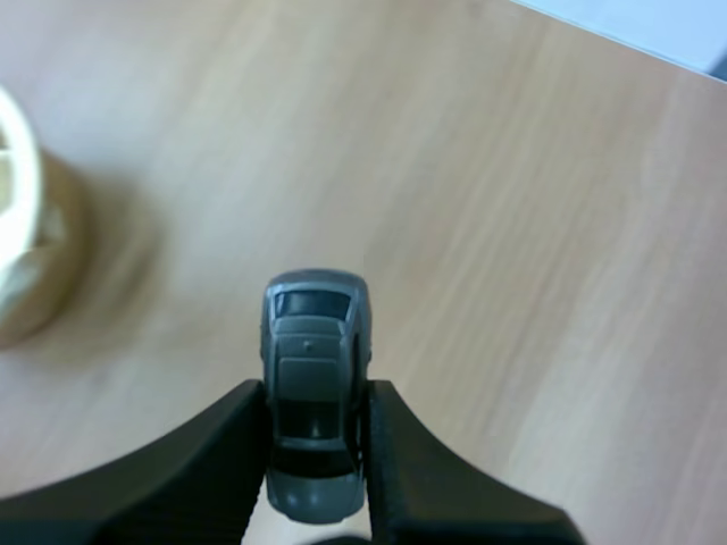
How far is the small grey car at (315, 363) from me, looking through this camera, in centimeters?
Around 10.2 cm
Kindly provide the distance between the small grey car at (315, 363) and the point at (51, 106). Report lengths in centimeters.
Around 30.7 cm
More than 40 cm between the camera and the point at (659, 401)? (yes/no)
No
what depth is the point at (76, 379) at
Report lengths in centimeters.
Around 26.2 cm
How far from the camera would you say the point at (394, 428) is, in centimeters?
Around 8.5 cm
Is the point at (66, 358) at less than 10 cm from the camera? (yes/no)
No
